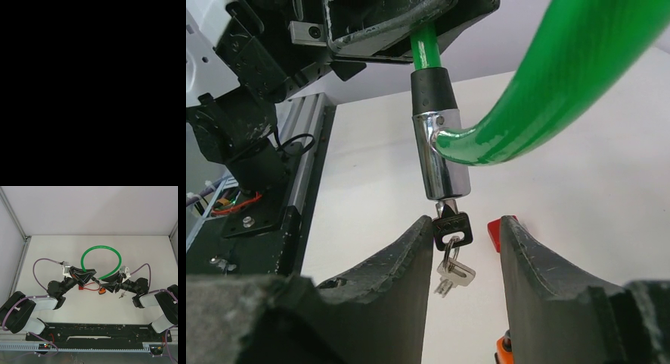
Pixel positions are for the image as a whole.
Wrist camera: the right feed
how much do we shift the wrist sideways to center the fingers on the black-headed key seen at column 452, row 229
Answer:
left 0.5cm
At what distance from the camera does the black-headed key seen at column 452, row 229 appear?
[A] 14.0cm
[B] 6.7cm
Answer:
[A] 14.0cm
